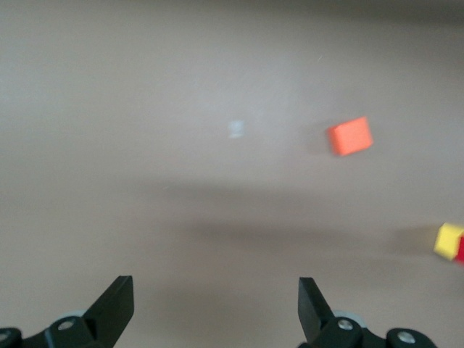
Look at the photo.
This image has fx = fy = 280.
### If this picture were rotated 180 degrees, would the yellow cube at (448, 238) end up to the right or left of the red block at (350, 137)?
left

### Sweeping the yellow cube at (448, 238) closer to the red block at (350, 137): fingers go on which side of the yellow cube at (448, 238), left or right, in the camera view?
right

